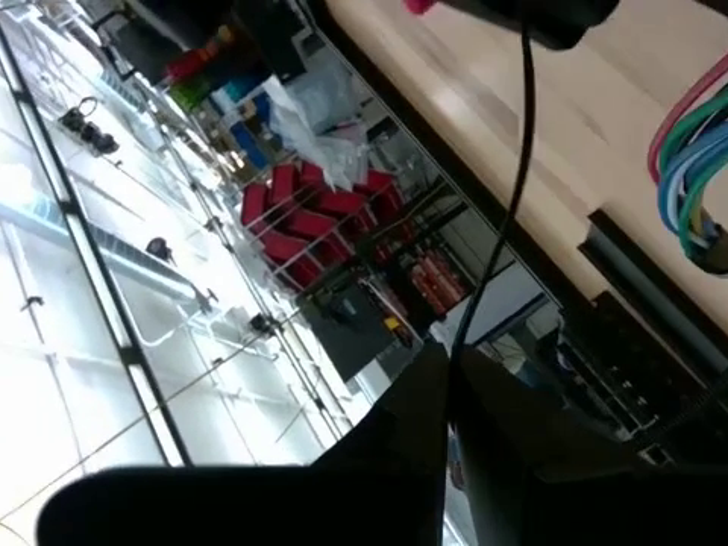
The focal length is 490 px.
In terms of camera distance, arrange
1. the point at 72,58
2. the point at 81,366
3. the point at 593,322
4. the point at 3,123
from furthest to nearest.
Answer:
the point at 72,58 → the point at 3,123 → the point at 81,366 → the point at 593,322

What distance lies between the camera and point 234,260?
497.7cm

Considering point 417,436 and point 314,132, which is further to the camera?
point 314,132

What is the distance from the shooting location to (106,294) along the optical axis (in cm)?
310.1

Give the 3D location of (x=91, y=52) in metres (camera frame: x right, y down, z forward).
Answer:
(-2.619, -2.133, 4.961)

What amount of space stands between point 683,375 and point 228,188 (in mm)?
5103

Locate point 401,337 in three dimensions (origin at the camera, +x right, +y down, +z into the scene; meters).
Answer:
(0.234, 0.398, 3.021)

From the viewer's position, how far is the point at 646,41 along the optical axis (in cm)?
17.9

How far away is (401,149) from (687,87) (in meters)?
3.444

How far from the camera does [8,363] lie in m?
3.122

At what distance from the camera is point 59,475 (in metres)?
2.929

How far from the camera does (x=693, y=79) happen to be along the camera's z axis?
170 mm

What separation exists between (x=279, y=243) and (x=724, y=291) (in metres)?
4.190

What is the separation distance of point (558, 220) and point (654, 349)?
114 millimetres

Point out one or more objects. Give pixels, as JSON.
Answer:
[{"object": "thin dark strand", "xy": [524, 167]}]

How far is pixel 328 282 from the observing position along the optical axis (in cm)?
308.9

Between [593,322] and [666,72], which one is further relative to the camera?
[593,322]

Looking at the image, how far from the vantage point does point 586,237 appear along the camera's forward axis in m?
0.319
